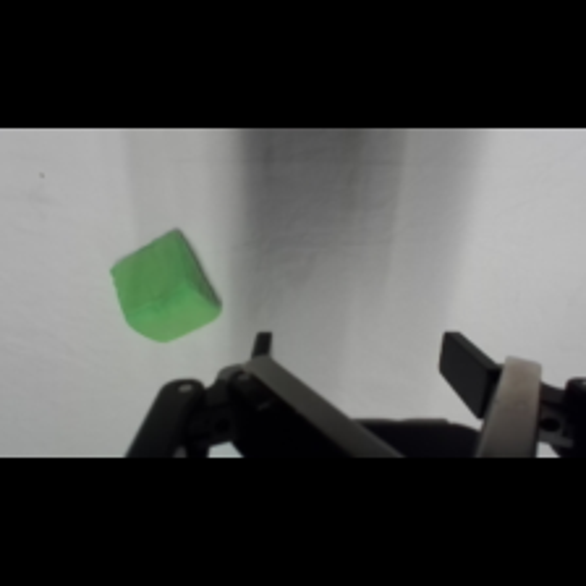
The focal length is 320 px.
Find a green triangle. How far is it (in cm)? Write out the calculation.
Location: (163, 286)
Edge pixels: (140, 250), (185, 333)
Apparent size = √((185 − 140)² + (333 − 250)²) = 94 px
True size ≈ 9.3 cm
Depth = focal length × true size / apparent size = 320 × 9.3 / 94 = 31.7 cm
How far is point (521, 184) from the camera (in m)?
0.34
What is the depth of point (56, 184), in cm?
30.0
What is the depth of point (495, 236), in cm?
35.3
